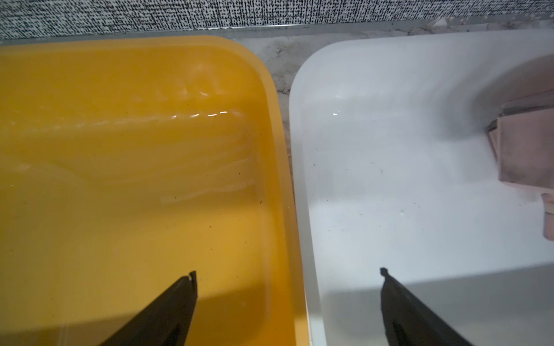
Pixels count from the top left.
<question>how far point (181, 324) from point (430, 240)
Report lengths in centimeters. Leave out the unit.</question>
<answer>20.5</answer>
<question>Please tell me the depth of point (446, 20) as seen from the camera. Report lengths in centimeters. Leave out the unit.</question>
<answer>25.4</answer>
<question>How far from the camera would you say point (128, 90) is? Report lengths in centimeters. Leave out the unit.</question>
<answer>16.4</answer>
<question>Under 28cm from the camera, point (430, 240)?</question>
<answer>yes</answer>
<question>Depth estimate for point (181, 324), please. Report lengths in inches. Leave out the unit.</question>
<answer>3.3</answer>
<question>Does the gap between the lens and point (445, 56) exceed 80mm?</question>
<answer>yes</answer>
